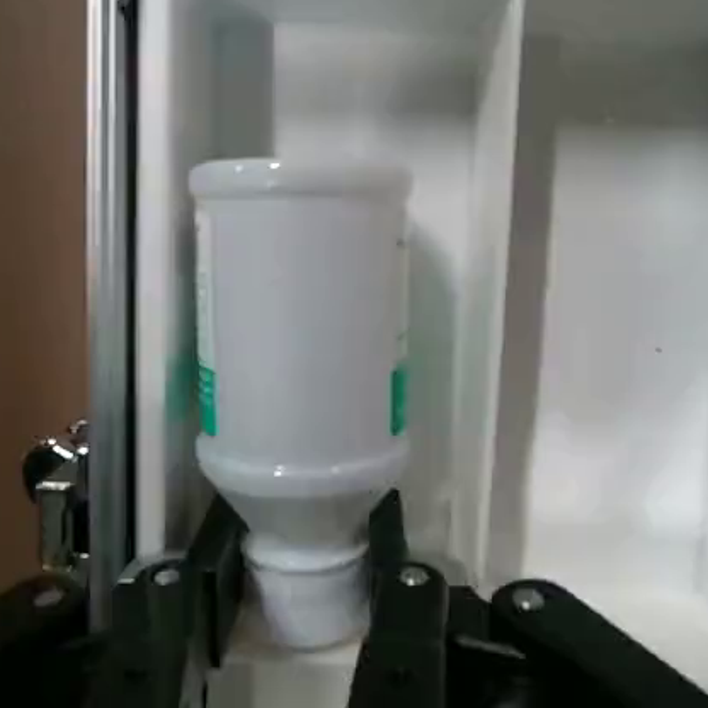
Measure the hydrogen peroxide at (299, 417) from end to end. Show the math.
Actual size ≈ 9.4 cm
Edges: (299, 165), (299, 647)
Size in pixels = 647 - 165 = 482 px
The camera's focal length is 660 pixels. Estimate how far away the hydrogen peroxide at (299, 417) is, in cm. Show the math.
Distance = focal length * actual size / size in pixels = 660 * 9.4 / 482 = 12.9 cm
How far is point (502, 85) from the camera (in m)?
0.133
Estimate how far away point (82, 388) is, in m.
0.248
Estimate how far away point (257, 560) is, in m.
0.130
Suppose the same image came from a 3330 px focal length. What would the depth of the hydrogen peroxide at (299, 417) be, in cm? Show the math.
Distance = focal length * actual size / size in pixels = 3330 * 9.4 / 482 = 64.9 cm
